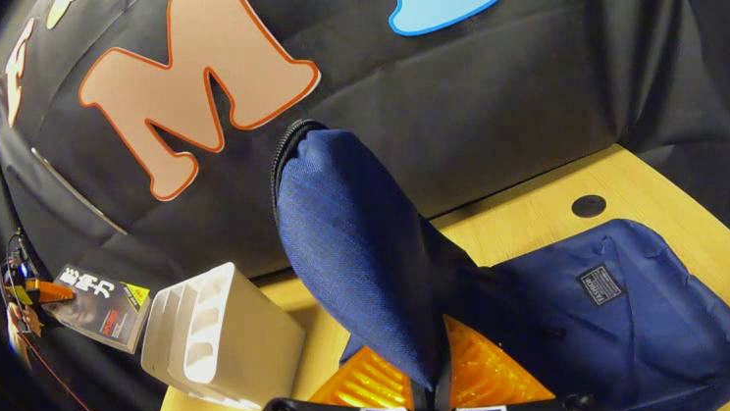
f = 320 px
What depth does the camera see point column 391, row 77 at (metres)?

0.375 m.

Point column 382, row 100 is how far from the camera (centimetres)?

39.4 cm.

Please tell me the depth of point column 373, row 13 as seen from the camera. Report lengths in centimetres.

33.0 cm.

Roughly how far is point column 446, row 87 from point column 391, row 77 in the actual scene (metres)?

0.075 m.

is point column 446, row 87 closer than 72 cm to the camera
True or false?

True.

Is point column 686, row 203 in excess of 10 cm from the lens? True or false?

True.

